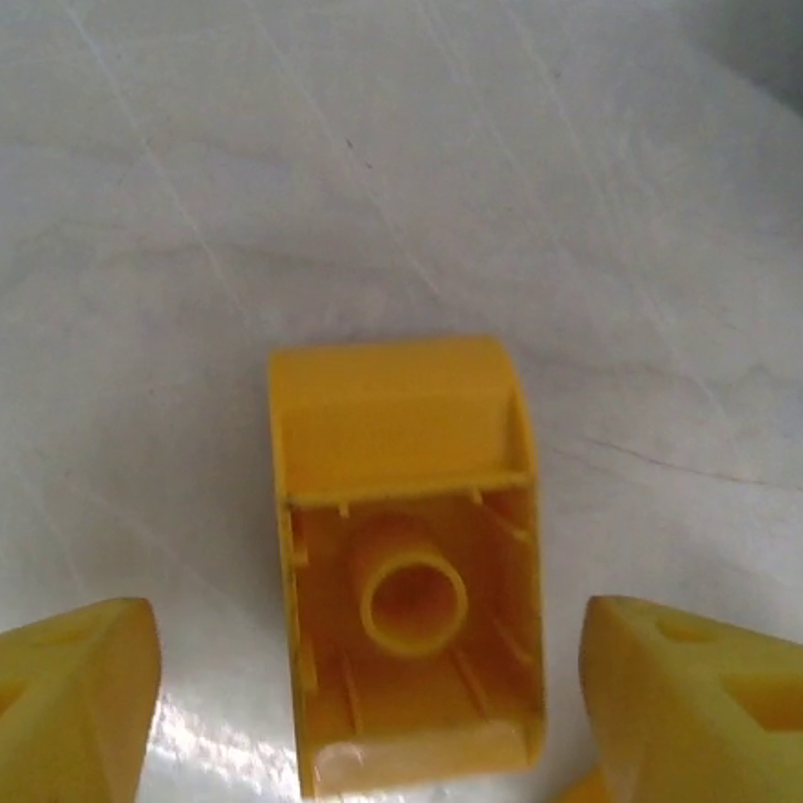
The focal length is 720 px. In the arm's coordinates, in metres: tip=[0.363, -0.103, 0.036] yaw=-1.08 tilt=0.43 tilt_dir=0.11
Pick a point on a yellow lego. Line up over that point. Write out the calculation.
Yellow lego: at (401, 549)
Where the gripper would land: (368, 638)
Error right in the picture ≈ 0.003 m
Error up in the picture ≈ 0.013 m
Picture right, in the arm's axes = (cos(yaw), sin(yaw)) = (cos(-1.08), sin(-1.08)) = (0.471, -0.882)
Picture up, in the arm's axes = (-sin(yaw), cos(yaw)) = (0.882, 0.471)
Move = error right × picture right + error up × picture up = 0.003 × (0.471, -0.882) + 0.013 × (0.882, 0.471) = (0.013, 0.003) m
New position = tip + move = (0.363, -0.103) + (0.013, 0.003) = (0.376, -0.100) m
Length of the move = √(0.013² + 0.003²) = 0.013 m
Already lined up (within 0.02 m)? 0.013 < 0.02, so yes
